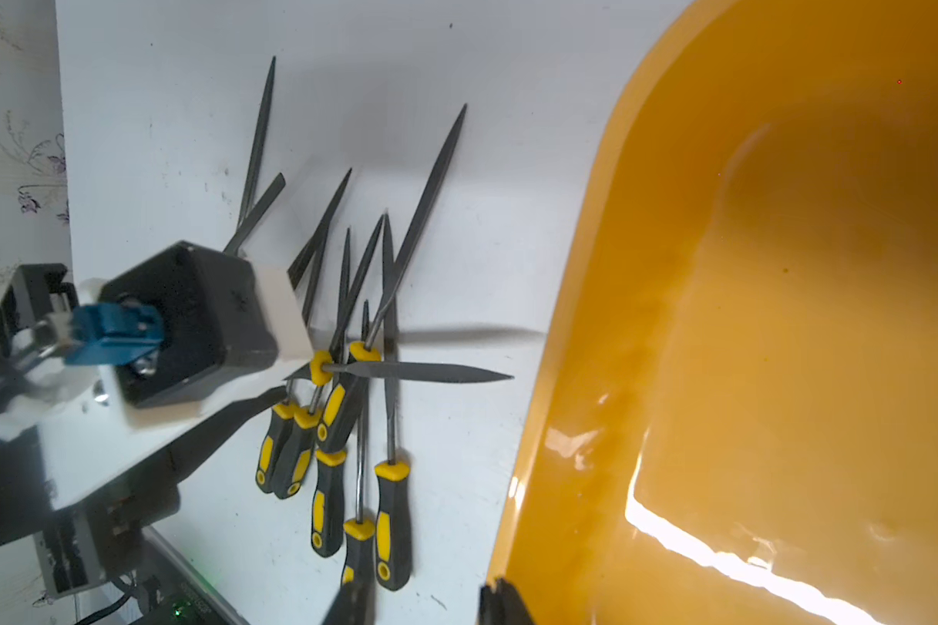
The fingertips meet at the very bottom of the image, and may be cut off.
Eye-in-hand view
### Need the left-right offset of the black-and-yellow handle at <394, 519> wrt the fingertips. Measure in millimeters. Reply in plain English.
Measured sideways from the fingers, the position of the black-and-yellow handle at <394, 519> is 12 mm to the left.

### Is the shallow yellow plastic tray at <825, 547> less than 100 mm away from the gripper tips or not?
No

### Guess how far the black-and-yellow handle at <394, 519> is from the lens. Measure in millimeters. Reply in plain English.
From the lens, the black-and-yellow handle at <394, 519> is about 260 mm away.

